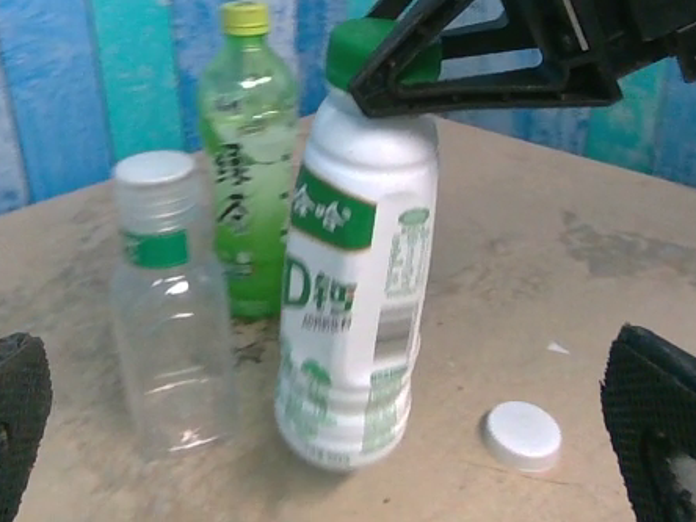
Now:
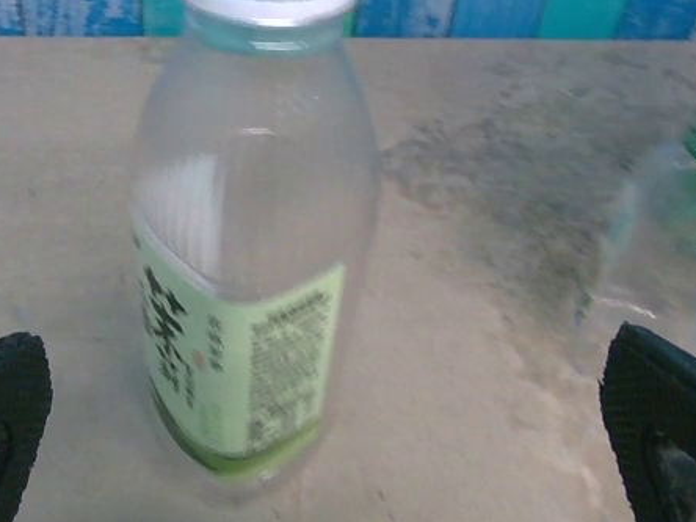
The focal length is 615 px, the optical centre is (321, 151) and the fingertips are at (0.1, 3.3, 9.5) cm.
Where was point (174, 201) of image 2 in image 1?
out of view
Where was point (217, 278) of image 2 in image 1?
out of view
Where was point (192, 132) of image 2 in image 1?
out of view
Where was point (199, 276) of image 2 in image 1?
out of view
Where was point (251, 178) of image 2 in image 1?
out of view
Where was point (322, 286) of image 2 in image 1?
out of view
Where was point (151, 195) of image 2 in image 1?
out of view
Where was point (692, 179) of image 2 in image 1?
[134, 279]
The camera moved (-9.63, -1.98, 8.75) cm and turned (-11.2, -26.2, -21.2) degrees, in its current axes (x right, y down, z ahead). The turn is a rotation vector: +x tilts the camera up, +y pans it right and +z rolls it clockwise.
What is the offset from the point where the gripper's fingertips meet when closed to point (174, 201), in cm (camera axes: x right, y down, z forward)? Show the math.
Same point in image 1: out of view, so can't triangulate
Estimated depth ≈ 14.5 cm
Right of the camera = (x − centre x) × depth ÷ focal length = (174 − 321) × 14.5 ÷ 615 = -3.5 cm
Down from the camera = (y − centre y) × depth ÷ focal length = (201 − 151) × 14.5 ÷ 615 = 1.2 cm
From the fingertips = (right, down, depth) − fingertips = (-3.5, 1.2, 14.5) − (0.1, 3.3, 9.5) = (-3.6, -2.1, 5.0) cm
Between the fingers? no
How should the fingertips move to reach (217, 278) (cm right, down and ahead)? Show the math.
Same point in image 1: out of view, so can't triangulate
Estimated depth ≈ 14.9 cm
Right of the camera = (x − centre x) × depth ÷ focal length = (217 − 321) × 14.9 ÷ 615 = -2.5 cm
Down from the camera = (y − centre y) × depth ÷ focal length = (278 − 151) × 14.9 ÷ 615 = 3.1 cm
From the fingertips = (right, down, depth) − fingertips = (-2.5, 3.1, 14.9) − (0.1, 3.3, 9.5) = (-2.6, -0.2, 5.4) cm
Between the fingers? no
